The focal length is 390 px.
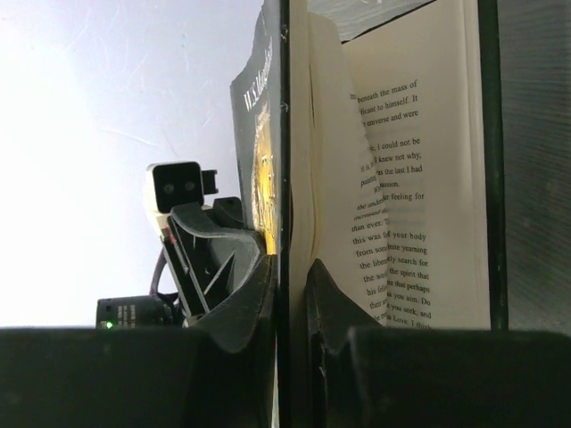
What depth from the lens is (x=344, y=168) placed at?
5.65 inches

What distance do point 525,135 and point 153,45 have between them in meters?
0.571

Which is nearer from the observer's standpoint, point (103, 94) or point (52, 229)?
point (103, 94)

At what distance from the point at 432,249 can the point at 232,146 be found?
55.6 cm

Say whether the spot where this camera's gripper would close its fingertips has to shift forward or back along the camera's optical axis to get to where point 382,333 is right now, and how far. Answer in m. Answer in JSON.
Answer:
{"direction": "back", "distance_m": 0.116}

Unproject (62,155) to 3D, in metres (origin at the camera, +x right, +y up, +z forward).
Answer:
(-0.359, 0.094, 0.634)

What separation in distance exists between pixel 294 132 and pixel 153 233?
2.137ft

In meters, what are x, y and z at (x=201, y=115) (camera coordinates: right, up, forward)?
(-0.138, 0.163, 0.645)

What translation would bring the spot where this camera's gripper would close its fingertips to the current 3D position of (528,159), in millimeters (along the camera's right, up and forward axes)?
(107, 45, 19)

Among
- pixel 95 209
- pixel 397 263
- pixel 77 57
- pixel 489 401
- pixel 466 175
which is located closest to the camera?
pixel 489 401

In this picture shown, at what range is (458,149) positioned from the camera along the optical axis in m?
0.144

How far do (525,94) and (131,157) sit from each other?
609 mm

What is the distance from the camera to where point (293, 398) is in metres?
0.096

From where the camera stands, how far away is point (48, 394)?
0.031 m

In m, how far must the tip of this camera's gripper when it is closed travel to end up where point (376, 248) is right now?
0.036

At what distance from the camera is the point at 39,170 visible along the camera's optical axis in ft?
2.093

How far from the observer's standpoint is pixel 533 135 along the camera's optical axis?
6.48 inches

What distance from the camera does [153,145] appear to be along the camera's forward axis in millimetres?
653

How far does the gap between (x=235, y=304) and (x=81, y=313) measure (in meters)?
0.775

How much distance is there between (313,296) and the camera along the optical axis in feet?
0.328

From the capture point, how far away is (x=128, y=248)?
71.1 centimetres

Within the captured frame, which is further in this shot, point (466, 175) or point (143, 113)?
point (143, 113)

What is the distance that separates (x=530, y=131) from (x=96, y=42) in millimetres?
610

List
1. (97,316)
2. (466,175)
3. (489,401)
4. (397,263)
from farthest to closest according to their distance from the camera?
1. (97,316)
2. (397,263)
3. (466,175)
4. (489,401)

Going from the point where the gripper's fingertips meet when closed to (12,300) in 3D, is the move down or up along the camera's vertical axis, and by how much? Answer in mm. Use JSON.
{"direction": "down", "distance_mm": 140}

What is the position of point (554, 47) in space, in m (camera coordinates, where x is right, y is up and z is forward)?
(0.107, 0.066, 0.148)

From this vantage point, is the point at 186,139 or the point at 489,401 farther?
the point at 186,139
